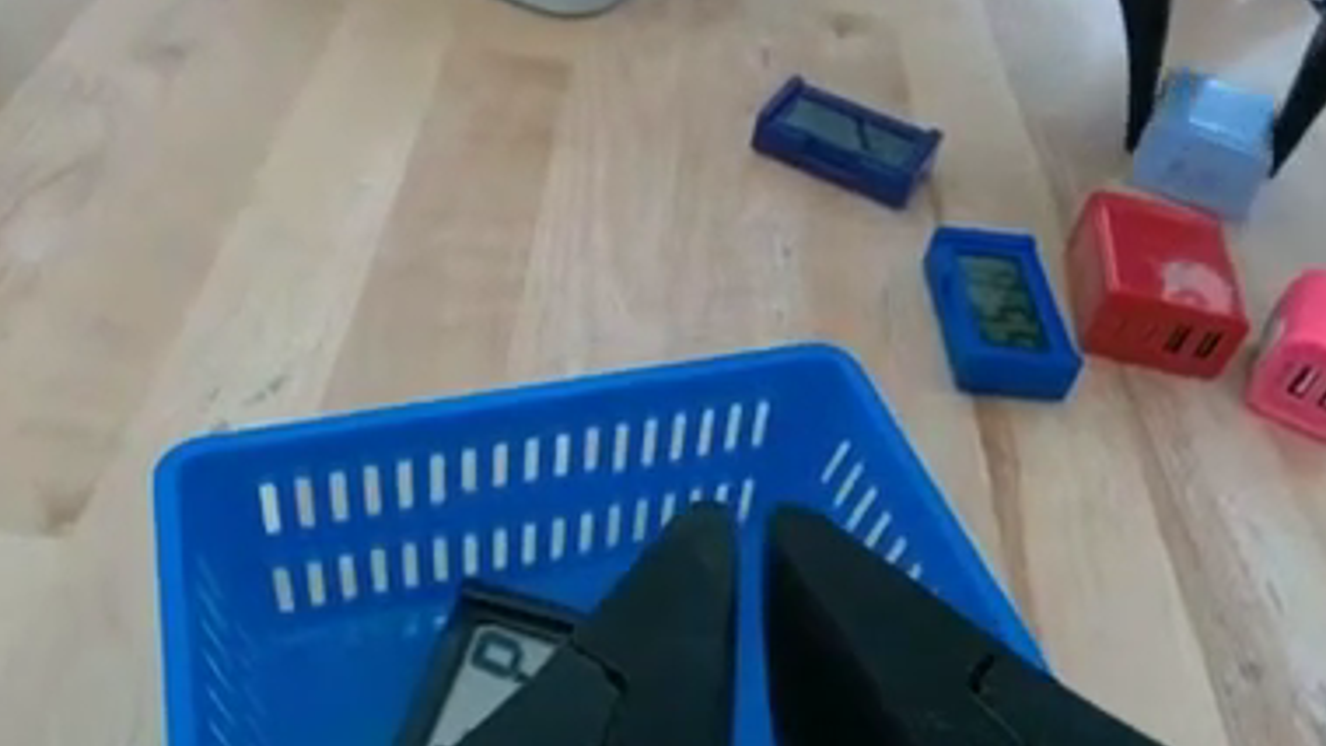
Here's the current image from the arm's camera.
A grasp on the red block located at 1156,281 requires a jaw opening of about 54 mm.
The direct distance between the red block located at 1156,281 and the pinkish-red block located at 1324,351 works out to 50 mm.
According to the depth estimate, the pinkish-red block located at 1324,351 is 332 mm from the camera.
